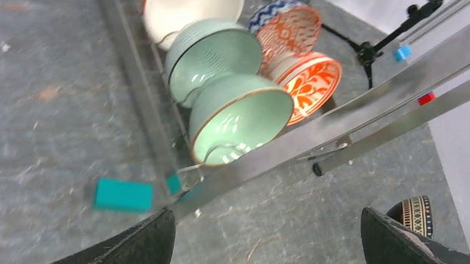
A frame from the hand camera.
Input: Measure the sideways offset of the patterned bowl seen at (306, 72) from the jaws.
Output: right: 4.6 centimeters
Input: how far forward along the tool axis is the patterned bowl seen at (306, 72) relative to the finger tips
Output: roughly 25.9 centimeters
